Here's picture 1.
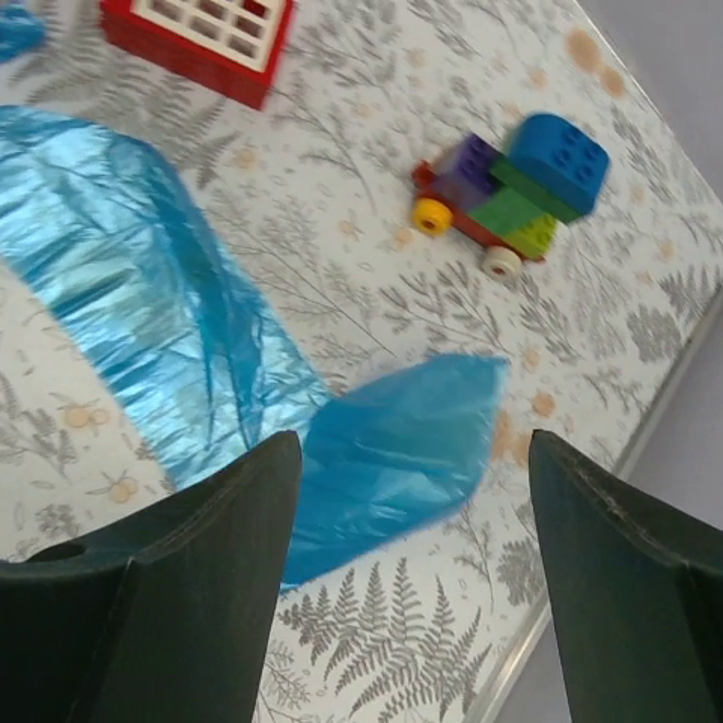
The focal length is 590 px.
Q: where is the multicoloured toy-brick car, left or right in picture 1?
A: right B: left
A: A: right
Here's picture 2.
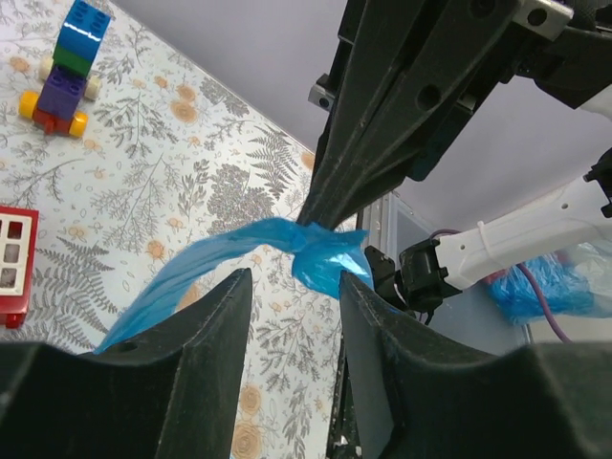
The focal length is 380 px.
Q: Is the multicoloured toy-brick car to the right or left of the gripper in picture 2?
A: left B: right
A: A: left
